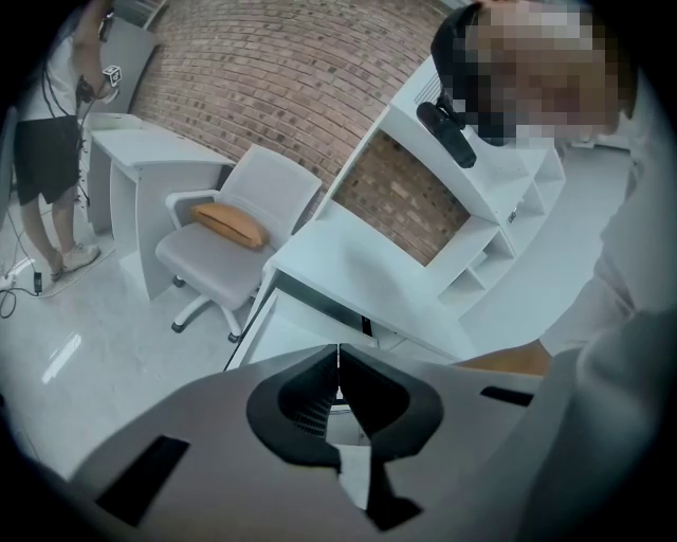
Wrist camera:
depth reading for the white desk at [361, 276]:
18.3 inches
the grey swivel chair at [201, 259] depth:
20.6 inches
measured distance the white desk at [361, 276] to the orange cushion at [229, 224]:
25.0 inches
